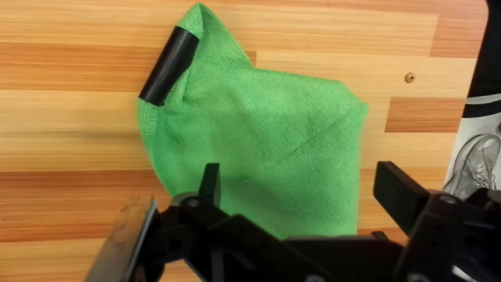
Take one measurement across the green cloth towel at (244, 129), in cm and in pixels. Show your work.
Actual size ~ 15.1 cm
Endpoints: (170, 91), (358, 188)
Size in the image = sqrt((358 - 170)**2 + (188 - 91)**2) = 212 px
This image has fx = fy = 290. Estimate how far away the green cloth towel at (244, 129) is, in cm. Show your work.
Distance = focal length * actual size / size in the image = 290 * 15.1 / 212 = 20.7 cm
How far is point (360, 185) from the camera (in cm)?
24.6
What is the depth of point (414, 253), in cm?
7.8
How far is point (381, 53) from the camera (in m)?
0.213
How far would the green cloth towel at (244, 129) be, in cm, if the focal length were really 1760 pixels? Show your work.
Distance = focal length * actual size / size in the image = 1760 * 15.1 / 212 = 125.4 cm
